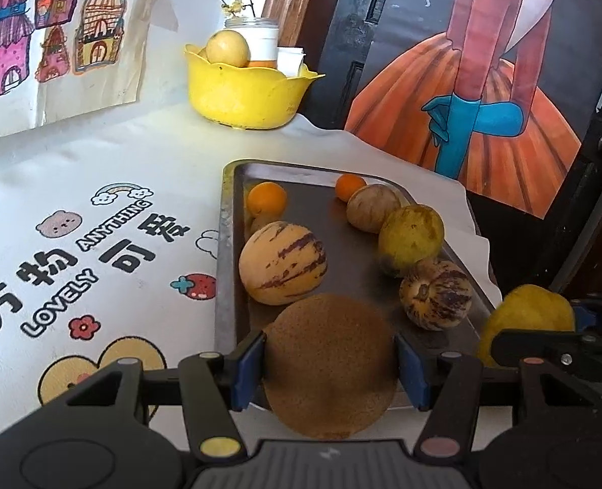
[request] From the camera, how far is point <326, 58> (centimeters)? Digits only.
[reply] 79.2
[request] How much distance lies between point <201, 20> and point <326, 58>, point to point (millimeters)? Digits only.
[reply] 359
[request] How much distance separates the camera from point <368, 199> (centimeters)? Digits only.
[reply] 33.3
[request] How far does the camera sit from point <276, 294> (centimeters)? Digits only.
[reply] 21.4
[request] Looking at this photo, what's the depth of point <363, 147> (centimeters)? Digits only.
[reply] 60.2
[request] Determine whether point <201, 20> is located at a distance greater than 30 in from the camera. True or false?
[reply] false
